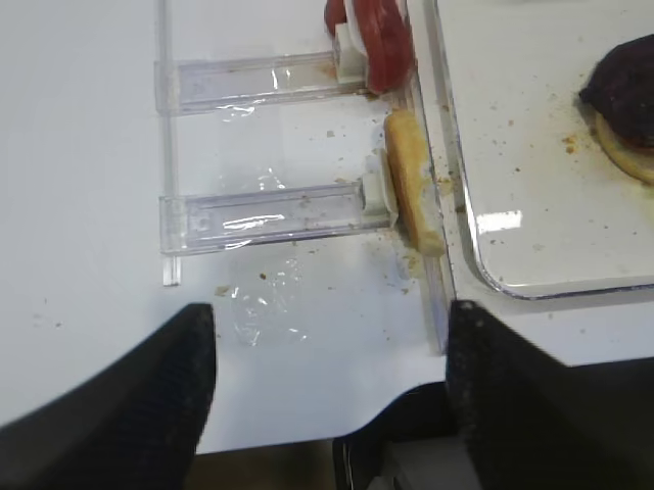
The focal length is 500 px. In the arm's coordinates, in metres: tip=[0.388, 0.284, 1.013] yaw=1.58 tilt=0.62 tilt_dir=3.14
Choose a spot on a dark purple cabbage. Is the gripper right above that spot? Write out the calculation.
Dark purple cabbage: pixel (618, 91)
Going straight down, the gripper lands at: (324, 344)
Offset right in the image: about 0.186 m
Offset up in the image: about 0.156 m
Image right, in the arm's axes = (cos(yaw), sin(yaw)) = (cos(1.58), sin(1.58)) = (-0.009, 1.000)
Image up, in the arm's axes = (-sin(yaw), cos(yaw)) = (-1.000, -0.009)
Move = offset right * image right + offset up * image up = 0.186 * (-0.009, 1.000) + 0.156 * (-1.000, -0.009) = (-0.158, 0.185) m
Target = tip + move = (0.388, 0.284) + (-0.158, 0.185) = (0.230, 0.469) m
Length of the move = sqrt((-0.158)^2 + 0.185^2) = 0.243 m
Lined up (within 0.02 m)? 0.243 >= 0.02, so no
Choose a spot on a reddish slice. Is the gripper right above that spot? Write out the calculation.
Reddish slice: pixel (384, 31)
Going straight down, the gripper lands at: (324, 344)
Offset right in the image: about 0.038 m
Offset up in the image: about 0.190 m
Image right, in the arm's axes = (cos(yaw), sin(yaw)) = (cos(1.58), sin(1.58)) = (-0.009, 1.000)
Image up, in the arm's axes = (-sin(yaw), cos(yaw)) = (-1.000, -0.009)
Move = offset right * image right + offset up * image up = 0.038 * (-0.009, 1.000) + 0.190 * (-1.000, -0.009) = (-0.190, 0.036) m
Target = tip + move = (0.388, 0.284) + (-0.190, 0.036) = (0.198, 0.320) m
Length of the move = sqrt((-0.190)^2 + 0.036^2) = 0.193 m
Lined up (within 0.02 m)? 0.193 >= 0.02, so no
